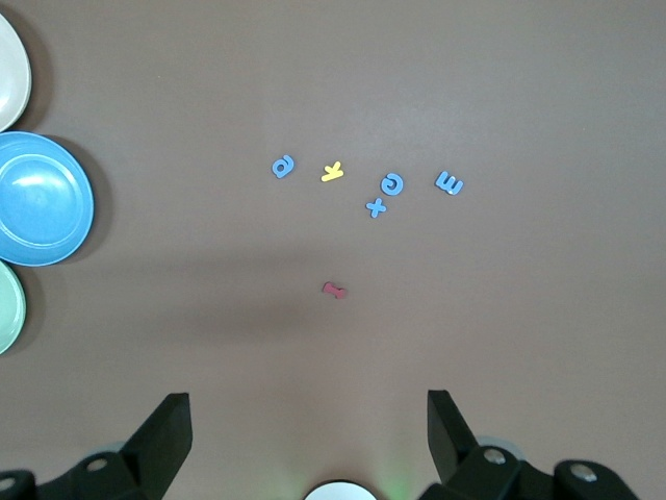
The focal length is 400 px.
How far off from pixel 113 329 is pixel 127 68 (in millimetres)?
404

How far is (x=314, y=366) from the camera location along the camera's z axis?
0.658 meters

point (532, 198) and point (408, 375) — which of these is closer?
point (532, 198)

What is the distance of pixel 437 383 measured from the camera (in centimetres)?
66.3

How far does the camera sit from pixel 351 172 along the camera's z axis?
0.604 metres

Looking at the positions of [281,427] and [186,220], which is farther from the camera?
[281,427]

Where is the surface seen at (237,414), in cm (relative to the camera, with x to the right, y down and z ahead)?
(-16.4, 27.3, 67.5)

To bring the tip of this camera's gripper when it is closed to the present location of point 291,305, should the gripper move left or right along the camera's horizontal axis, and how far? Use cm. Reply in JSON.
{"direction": "left", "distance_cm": 5.8}

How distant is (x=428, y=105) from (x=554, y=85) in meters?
0.184

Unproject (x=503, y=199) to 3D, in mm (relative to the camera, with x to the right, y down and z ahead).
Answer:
(255, -79, 609)

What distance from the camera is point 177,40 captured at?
0.573 meters

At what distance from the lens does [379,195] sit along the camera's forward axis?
2.000 feet

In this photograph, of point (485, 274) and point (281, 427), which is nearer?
point (485, 274)

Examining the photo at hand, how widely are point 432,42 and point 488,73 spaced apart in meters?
0.093

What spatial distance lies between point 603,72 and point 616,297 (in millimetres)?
341

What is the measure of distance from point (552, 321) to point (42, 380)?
0.846 m

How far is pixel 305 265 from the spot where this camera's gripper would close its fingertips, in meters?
0.468

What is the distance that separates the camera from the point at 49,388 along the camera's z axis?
2.197ft

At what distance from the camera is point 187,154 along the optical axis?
23.68 inches

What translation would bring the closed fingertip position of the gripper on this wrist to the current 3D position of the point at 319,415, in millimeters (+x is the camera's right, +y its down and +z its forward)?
(-15, 214, 510)

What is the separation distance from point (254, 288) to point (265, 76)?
31.7 centimetres

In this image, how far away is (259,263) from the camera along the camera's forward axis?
0.629 m

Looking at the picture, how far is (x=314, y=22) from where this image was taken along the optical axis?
0.567 metres

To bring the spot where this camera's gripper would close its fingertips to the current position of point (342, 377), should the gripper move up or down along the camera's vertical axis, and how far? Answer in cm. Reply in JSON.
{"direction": "down", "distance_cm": 14.7}

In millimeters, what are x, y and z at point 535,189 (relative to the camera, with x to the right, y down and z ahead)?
(303, -95, 606)
